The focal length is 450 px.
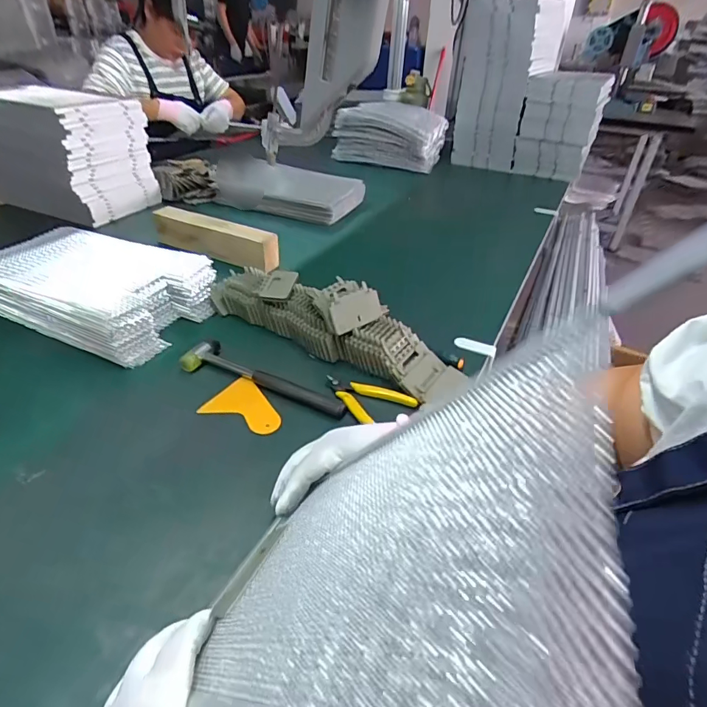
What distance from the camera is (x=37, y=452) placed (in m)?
0.491

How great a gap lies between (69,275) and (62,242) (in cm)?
5.9

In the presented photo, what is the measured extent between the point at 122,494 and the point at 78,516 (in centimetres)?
4.1

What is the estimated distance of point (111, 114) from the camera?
0.933 metres

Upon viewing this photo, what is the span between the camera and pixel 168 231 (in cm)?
90.8

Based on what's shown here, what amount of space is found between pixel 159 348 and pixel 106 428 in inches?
5.99

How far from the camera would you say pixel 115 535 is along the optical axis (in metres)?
0.426

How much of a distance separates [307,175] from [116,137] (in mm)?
467

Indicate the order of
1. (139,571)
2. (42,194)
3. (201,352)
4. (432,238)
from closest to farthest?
1. (139,571)
2. (201,352)
3. (42,194)
4. (432,238)

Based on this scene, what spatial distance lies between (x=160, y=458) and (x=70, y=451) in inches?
3.87

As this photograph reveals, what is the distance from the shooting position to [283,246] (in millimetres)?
1138

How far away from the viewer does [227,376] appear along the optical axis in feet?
1.957

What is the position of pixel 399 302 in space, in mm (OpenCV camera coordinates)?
(147, -165, 1436)

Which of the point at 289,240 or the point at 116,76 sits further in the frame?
the point at 116,76

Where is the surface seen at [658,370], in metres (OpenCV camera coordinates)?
(0.198, 0.011, 0.290)

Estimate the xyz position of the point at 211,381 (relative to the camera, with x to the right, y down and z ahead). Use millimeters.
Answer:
(-187, 36, 590)

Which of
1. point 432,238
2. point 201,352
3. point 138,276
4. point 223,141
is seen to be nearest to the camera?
point 201,352

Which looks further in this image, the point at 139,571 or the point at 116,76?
the point at 116,76

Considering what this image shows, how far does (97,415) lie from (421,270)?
1.031 m

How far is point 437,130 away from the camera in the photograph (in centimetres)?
139.3

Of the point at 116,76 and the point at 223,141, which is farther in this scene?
the point at 223,141

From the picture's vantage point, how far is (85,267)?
77.8cm

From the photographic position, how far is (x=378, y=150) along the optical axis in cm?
142.9
